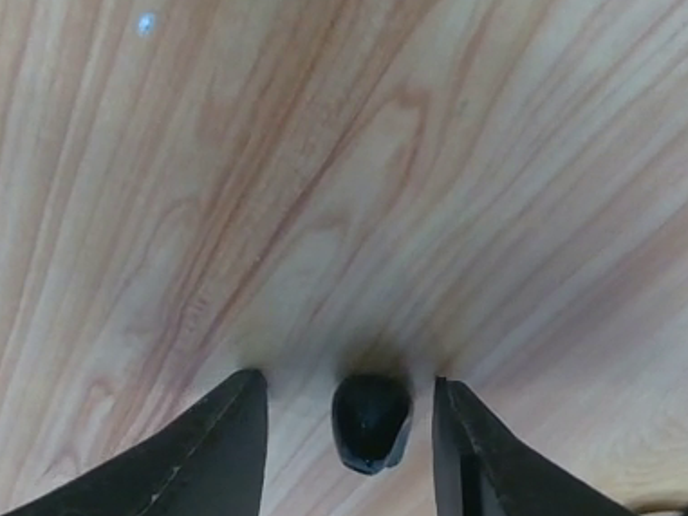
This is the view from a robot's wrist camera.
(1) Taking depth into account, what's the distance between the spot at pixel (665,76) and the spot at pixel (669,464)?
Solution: 10.8 centimeters
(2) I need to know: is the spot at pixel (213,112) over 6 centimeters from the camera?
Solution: yep
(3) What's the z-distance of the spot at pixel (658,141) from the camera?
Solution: 10.9 centimeters
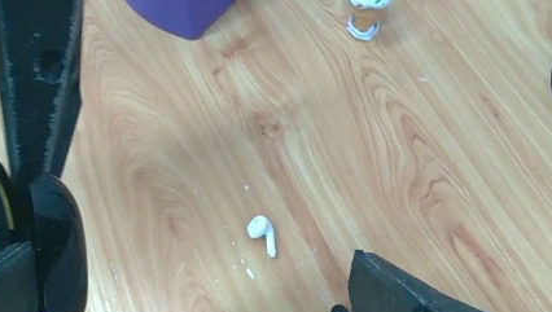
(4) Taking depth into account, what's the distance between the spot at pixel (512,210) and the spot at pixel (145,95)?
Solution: 30.6 centimeters
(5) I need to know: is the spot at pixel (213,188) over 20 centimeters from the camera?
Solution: yep
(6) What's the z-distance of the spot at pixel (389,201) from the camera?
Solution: 42.9 centimeters
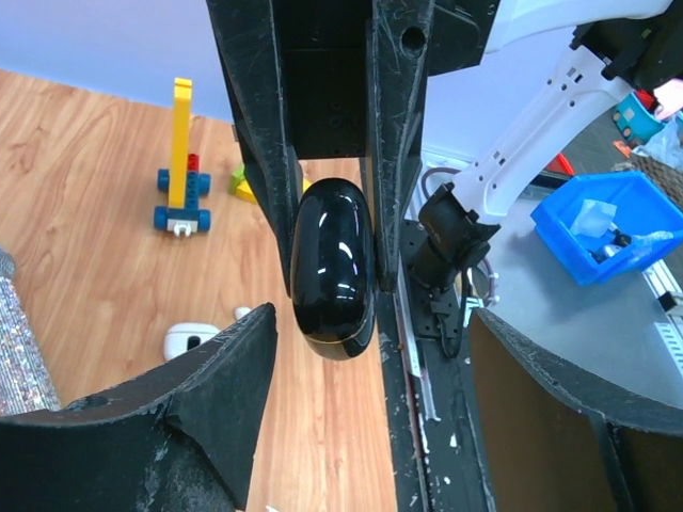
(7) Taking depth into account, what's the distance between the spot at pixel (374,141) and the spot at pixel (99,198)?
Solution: 51.3 centimeters
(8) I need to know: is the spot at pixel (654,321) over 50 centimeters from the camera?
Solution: yep
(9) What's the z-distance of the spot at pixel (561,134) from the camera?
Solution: 44.0 centimeters
